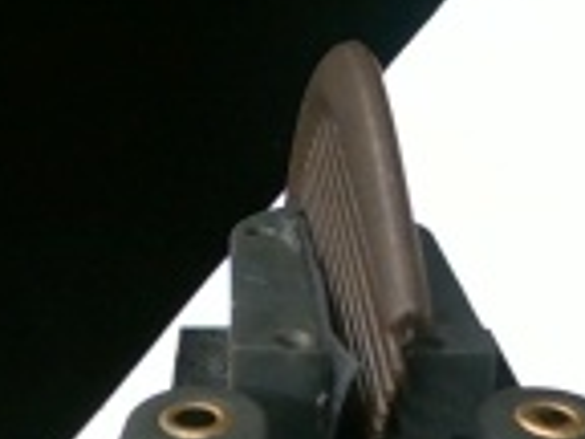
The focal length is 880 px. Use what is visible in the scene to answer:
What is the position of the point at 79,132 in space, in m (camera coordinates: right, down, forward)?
(-0.296, -0.121, 1.209)

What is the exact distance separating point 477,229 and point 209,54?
91.6 centimetres

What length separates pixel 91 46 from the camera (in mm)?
1191

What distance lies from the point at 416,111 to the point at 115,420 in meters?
0.26

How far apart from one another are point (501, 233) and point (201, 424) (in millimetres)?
363

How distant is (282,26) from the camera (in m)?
1.35

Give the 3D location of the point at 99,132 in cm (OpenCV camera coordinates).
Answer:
(-27.1, -12.2, 122.5)

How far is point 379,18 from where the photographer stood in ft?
4.74

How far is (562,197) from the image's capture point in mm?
410

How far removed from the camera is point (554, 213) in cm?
40.6

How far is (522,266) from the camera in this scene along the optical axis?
1.305ft

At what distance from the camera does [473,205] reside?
0.45 m

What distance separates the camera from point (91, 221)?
1.25m

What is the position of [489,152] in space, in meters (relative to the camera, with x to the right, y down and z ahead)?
(0.101, -0.035, 0.464)

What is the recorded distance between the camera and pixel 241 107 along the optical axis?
1.34 metres
